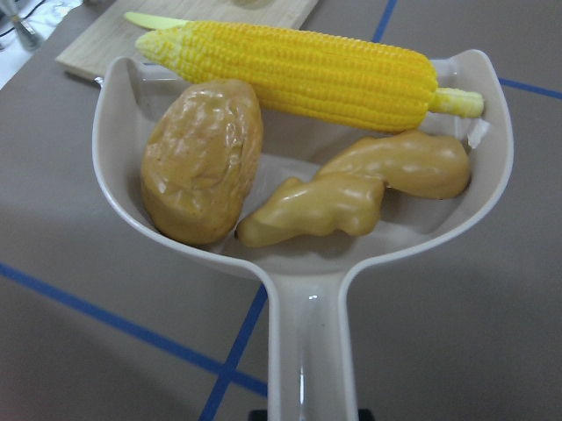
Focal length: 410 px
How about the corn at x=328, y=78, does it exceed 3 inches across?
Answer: nope
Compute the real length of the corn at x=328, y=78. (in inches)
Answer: 7.1 inches
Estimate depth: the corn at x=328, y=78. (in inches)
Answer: 7.8 inches
